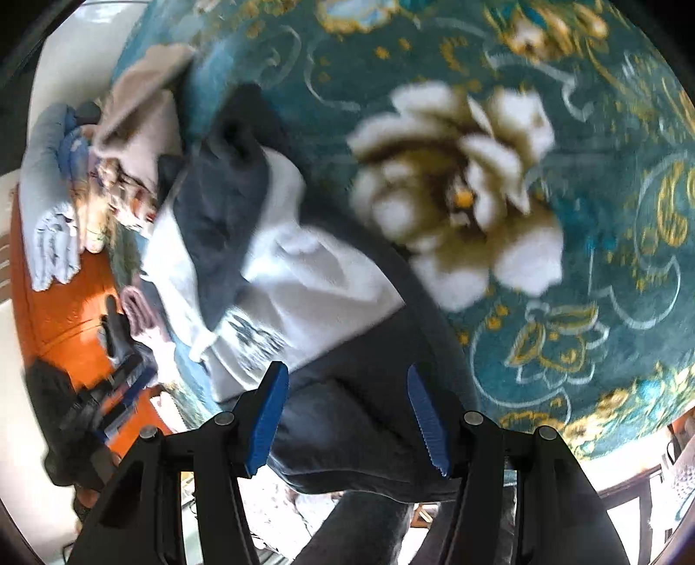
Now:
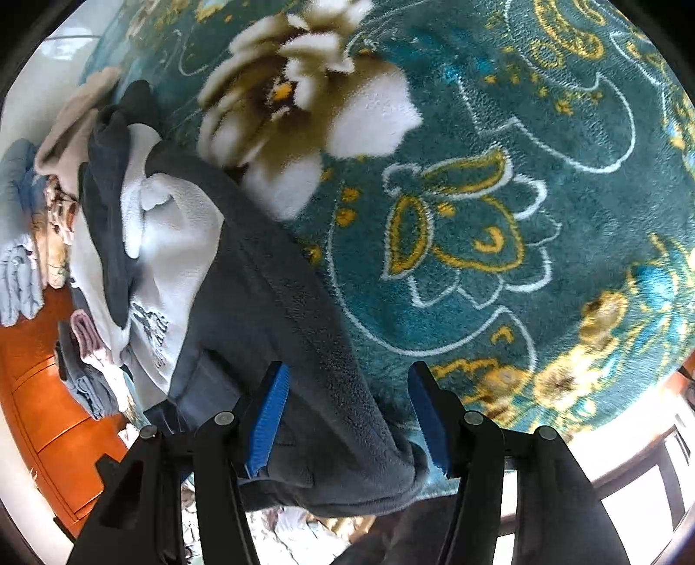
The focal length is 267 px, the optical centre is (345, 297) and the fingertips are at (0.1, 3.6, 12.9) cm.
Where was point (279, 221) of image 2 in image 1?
[442, 308]
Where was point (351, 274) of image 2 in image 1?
[485, 357]
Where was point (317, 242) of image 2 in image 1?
[468, 331]
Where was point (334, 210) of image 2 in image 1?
[487, 315]
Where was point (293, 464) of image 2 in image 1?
[401, 466]
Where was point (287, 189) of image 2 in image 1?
[453, 287]
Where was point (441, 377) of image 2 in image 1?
[515, 419]
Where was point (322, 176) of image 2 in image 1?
[486, 290]
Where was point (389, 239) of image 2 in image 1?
[517, 344]
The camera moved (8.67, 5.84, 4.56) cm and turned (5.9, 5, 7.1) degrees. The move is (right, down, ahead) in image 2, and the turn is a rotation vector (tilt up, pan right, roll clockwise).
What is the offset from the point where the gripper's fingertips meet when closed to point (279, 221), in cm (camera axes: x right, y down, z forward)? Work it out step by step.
Match in image 1: (442, 308)
Lens distortion: small
Without the rotation = (442, 308) rotated by (-5.9, -5, -7.1) degrees = (419, 325)
Disparity in x = 419 - 279 = 140 px
Pixels from centre = 419 - 345 = 74 px
Depth = (focal length * move right - pixels from centre * move ahead) / disparity = (267 * 8.67 - 74 * 4.56) / 140 = (2314.89 - 337.44) / 140 = 1977.45 / 140 = 14.1 cm
Right of the camera: about -3.7 cm
Down from the camera: about -4.3 cm
Offset = (right, down, depth) - fingertips = (-3.7, -4.3, 14.1) - (0.1, 3.6, 12.9) = (-3.8, -7.9, 1.2) cm
Between the fingers? no
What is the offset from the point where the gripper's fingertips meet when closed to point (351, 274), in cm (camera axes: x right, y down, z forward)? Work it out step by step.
Match in image 1: (485, 357)
Lens distortion: too large to triangulate
Depth by eye: about 12.4 cm
Right of the camera = (x - centre x) * depth / focal length = (351 - 345) * 12.4 / 267 = 0.3 cm
Down from the camera = (y - centre y) * depth / focal length = (274 - 297) * 12.4 / 267 = -1.1 cm
Offset = (right, down, depth) - fingertips = (0.3, -1.1, 12.4) - (0.1, 3.6, 12.9) = (0.2, -4.7, -0.5) cm
Between the fingers? no
